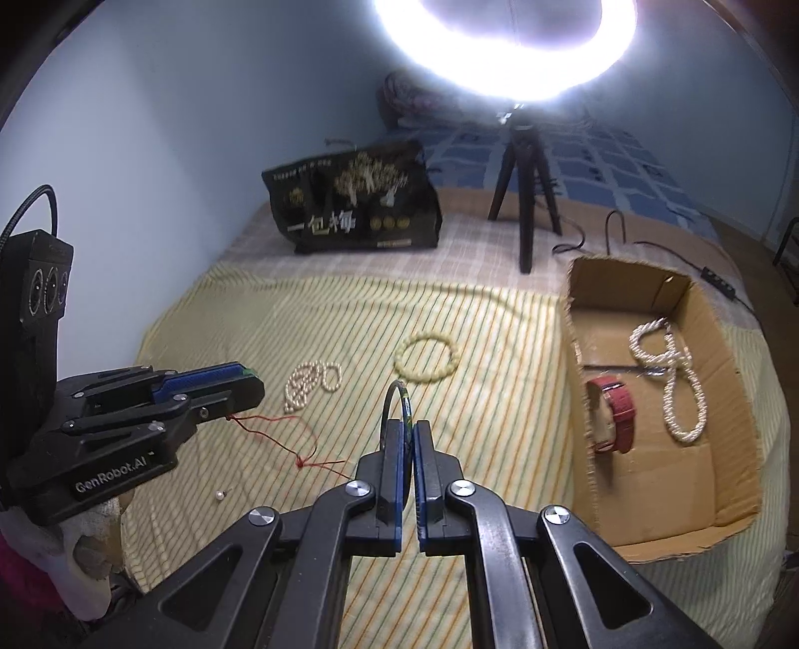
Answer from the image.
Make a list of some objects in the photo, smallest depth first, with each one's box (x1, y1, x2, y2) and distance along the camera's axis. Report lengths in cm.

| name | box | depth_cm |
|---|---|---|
| red strap watch | [586, 375, 636, 453] | 16.8 |
| black tripod | [488, 111, 562, 274] | 27.7 |
| pearl necklace | [284, 361, 342, 414] | 30.3 |
| black printed bag | [262, 141, 442, 253] | 35.8 |

